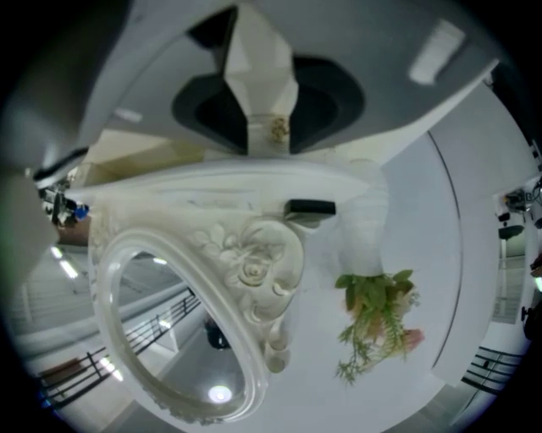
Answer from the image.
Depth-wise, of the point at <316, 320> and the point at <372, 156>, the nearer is the point at <372, 156>.
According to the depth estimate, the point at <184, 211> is 22.4 centimeters from the camera.
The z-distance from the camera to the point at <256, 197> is 15.5 centimeters.
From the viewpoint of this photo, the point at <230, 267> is 20.5 centimeters away.
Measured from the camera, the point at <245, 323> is 17.5 centimeters away.
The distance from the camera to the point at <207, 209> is 20.3 centimeters.
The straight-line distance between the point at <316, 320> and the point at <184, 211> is 34.5 centimeters.
